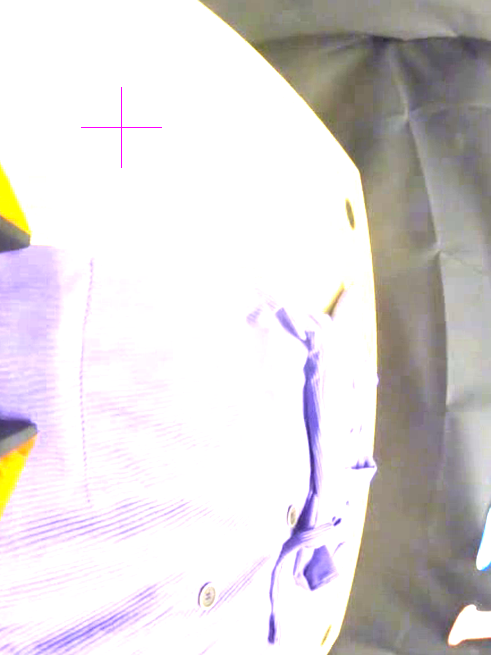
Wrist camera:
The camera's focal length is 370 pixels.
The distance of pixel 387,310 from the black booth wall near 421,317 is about 98 millimeters.
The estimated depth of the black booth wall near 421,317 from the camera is 747 millimeters.
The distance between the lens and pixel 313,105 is 944 millimeters.
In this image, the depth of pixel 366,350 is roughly 712 millimeters.
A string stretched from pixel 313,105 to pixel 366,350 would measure 747 millimeters.
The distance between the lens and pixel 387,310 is 801 millimeters.
